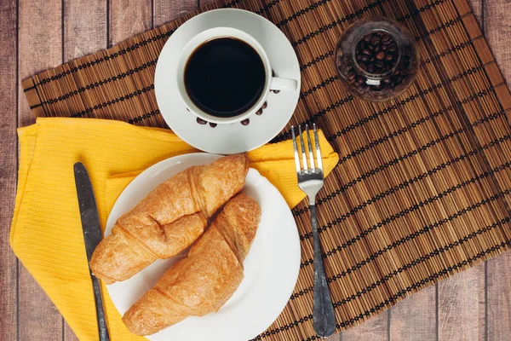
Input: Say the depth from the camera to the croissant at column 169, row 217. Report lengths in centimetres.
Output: It's about 65.9cm away.
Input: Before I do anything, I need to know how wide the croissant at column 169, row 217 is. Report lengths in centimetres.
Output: Looks like 5.9cm.
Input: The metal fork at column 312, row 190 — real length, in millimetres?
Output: Roughly 205mm at its longest.
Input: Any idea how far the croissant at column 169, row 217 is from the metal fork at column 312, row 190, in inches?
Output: Estimated: 5.5in.
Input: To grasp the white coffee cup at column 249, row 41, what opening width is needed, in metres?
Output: About 0.085m across.
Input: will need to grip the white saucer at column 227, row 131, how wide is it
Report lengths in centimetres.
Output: 13.6cm
